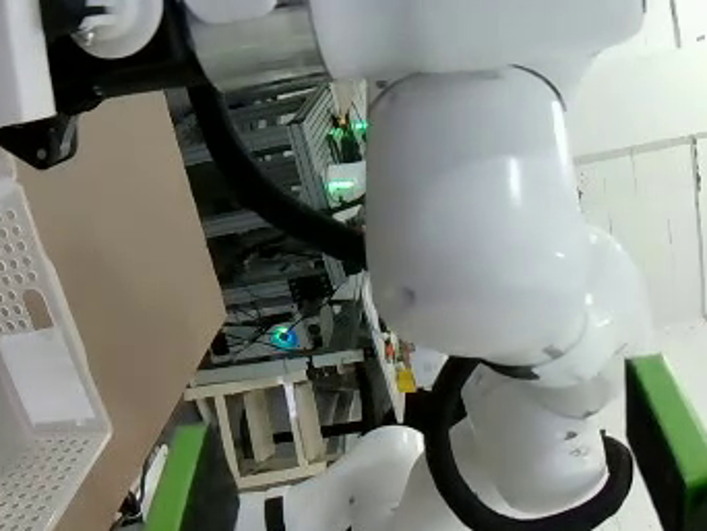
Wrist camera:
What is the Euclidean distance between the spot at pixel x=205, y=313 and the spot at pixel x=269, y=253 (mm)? ~1560 millimeters
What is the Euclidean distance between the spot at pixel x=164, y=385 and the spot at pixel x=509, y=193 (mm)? ~567 millimeters
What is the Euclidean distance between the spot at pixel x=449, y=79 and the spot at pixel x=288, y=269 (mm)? ~2136 millimeters
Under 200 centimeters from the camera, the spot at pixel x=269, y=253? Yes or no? no
